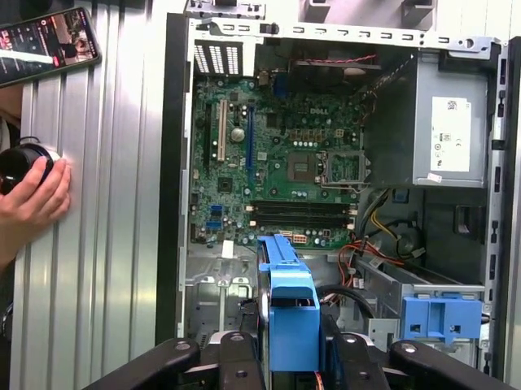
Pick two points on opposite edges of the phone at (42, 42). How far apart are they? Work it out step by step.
Actual size: about 7.9 cm
Endpoints: (36, 18), (51, 72)
Size in pixels = sqrt((51 - 36)^2 + (72 - 18)^2) = 56 px
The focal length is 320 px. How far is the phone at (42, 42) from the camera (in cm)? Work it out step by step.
Depth = focal length * actual size / size in pixels = 320 * 7.9 / 56 = 45.1 cm
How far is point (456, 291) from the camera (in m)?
0.339
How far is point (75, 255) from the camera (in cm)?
47.7
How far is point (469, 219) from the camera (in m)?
0.343
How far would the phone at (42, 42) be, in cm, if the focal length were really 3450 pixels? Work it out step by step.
Depth = focal length * actual size / size in pixels = 3450 * 7.9 / 56 = 486.7 cm
